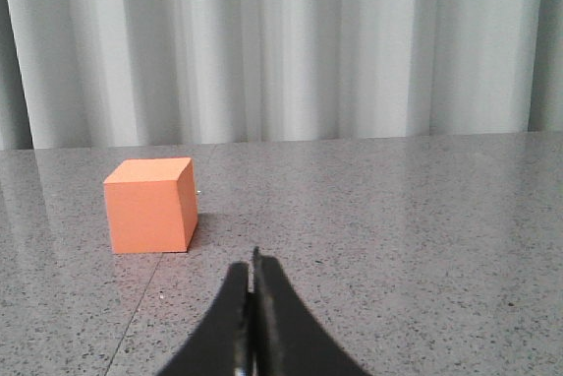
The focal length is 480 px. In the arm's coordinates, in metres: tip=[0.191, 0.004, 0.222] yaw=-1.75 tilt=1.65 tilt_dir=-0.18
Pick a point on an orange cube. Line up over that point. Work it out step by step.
Orange cube: at (152, 204)
Spot straight below the gripper: below the picture
Gap right in the picture ≈ -0.081 m
Gap up in the picture ≈ 0.254 m
Picture right, in the arm's axes = (cos(yaw), sin(yaw)) = (cos(-1.75), sin(-1.75)) = (-0.178, -0.984)
Picture up, in the arm's axes = (-sin(yaw), cos(yaw)) = (0.984, -0.178)
Move = gap right × picture right + gap up × picture up = -0.081 × (-0.178, -0.984) + 0.254 × (0.984, -0.178) = (0.264, 0.034) m
Target = tip + move = (0.191, 0.004) + (0.264, 0.034) = (0.455, 0.038) m
Distance to move = √(0.264² + 0.034²) = 0.266 m
Lined up already (within 0.02 m)? 0.266 ≥ 0.02, so no
